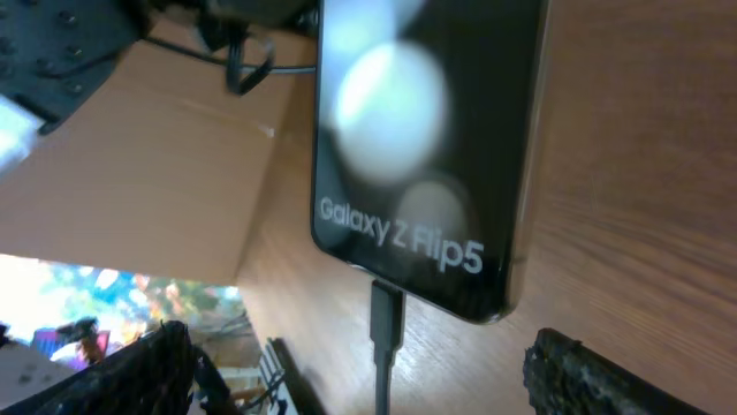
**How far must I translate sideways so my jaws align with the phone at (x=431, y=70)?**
right: 1.4 cm

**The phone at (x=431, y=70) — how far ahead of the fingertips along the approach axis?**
1.3 cm

